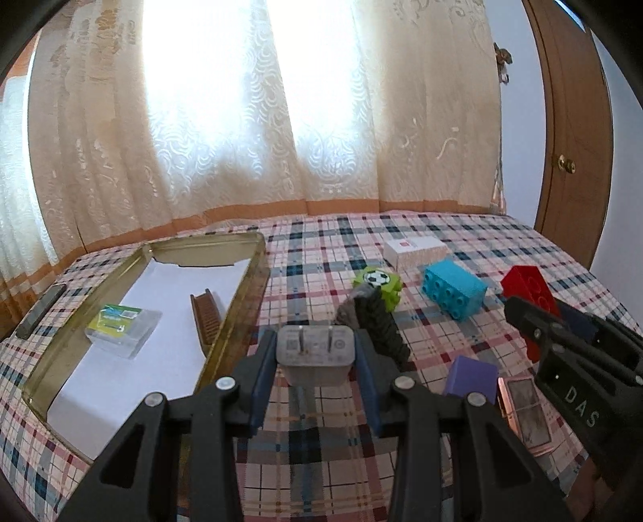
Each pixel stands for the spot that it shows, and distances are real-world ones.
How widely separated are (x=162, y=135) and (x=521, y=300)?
21.33 inches

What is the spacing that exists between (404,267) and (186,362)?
0.268m

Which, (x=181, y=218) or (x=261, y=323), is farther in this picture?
(x=181, y=218)

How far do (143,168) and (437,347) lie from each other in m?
0.560

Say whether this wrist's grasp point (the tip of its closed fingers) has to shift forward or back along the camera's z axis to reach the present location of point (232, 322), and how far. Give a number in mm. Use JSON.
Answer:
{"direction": "forward", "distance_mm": 47}

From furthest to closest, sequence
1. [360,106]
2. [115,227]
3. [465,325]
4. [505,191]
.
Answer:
1. [505,191]
2. [115,227]
3. [360,106]
4. [465,325]

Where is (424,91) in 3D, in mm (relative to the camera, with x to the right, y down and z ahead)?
(210, -349, 336)

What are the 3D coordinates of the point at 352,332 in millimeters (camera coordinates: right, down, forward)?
(18, 27, 111)

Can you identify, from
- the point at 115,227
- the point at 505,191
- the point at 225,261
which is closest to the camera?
the point at 225,261

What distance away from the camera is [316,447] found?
0.427ft

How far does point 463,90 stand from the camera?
322 mm

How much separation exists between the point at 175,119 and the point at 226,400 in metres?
0.482

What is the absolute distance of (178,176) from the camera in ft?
1.314

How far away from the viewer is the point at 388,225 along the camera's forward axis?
43.1 cm

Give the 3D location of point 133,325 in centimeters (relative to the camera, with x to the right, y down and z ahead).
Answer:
(-17.7, 5.0, 18.9)

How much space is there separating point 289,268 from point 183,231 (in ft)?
0.967

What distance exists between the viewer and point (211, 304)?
23.0cm

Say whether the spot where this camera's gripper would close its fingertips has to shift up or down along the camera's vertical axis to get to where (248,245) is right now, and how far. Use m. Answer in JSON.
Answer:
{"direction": "up", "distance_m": 0.073}

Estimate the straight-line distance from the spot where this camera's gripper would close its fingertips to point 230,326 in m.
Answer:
0.074

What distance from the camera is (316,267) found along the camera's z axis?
12.72 inches

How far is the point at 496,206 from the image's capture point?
0.507 m

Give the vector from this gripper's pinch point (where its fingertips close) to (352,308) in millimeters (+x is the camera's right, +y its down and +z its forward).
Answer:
(26, -12, 31)

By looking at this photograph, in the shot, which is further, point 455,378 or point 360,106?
point 360,106

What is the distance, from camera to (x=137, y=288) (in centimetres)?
27.6

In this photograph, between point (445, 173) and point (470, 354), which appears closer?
point (470, 354)

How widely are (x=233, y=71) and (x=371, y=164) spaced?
31.8 centimetres

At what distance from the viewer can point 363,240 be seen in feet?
1.261
